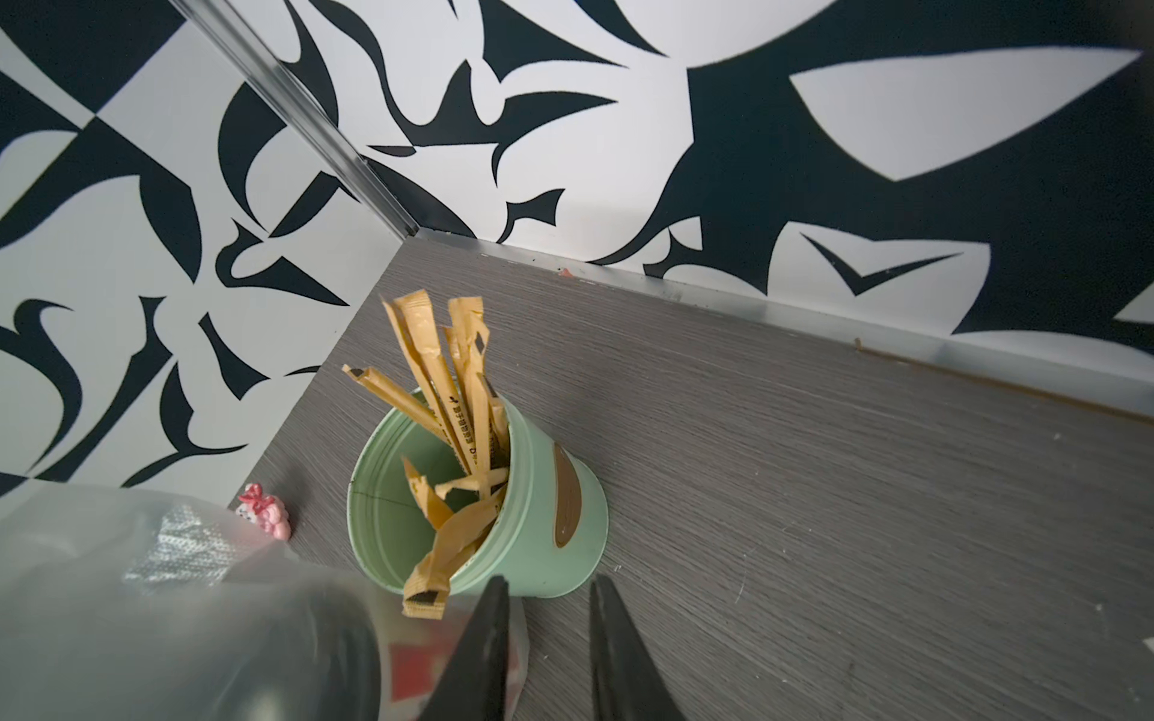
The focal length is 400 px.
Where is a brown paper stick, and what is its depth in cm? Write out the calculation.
Location: (415, 306)
Edges: (410, 294), (476, 461)
Apparent size = sqrt((476 - 410)^2 + (461 - 294)^2) = 180 px
Real size: about 8.0 cm
Depth = focal length * real size / apparent size = 400 * 8.0 / 180 = 17.8 cm
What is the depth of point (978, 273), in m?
0.242
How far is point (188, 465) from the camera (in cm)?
52.5
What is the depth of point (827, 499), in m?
0.271
